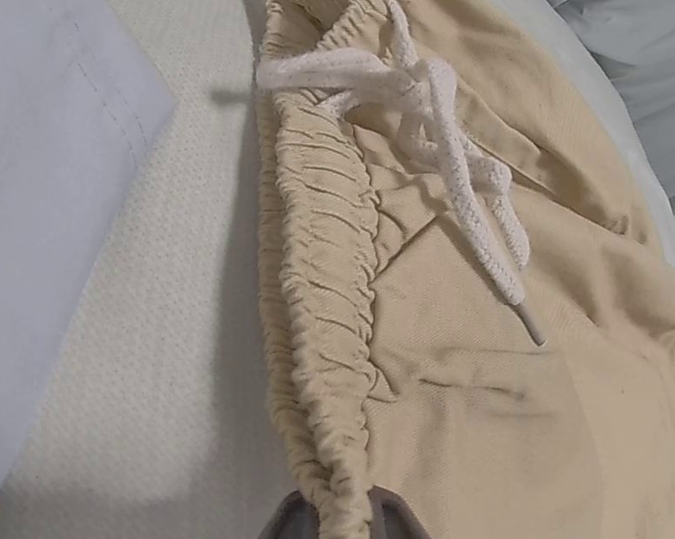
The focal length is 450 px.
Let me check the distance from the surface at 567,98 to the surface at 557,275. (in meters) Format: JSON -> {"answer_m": 0.083}
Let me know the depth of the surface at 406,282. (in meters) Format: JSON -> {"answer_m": 0.117}
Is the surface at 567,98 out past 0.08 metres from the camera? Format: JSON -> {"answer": true}
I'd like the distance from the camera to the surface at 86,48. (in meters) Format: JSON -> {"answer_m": 0.078}
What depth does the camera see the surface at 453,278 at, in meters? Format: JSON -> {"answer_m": 0.125}
